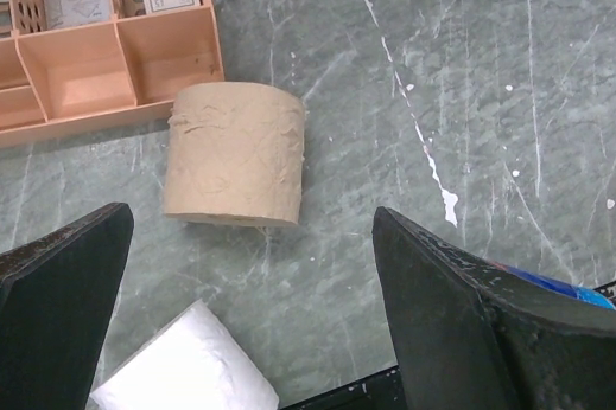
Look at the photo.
In the image, the sideways direction toward the plain white roll at x=190, y=386 for the gripper is left.
Vertical direction in the photo, the plain white roll at x=190, y=386 to the tan roll at x=237, y=133: up.
The gripper is, relative to the tan roll at x=237, y=133 in this image, on the right.
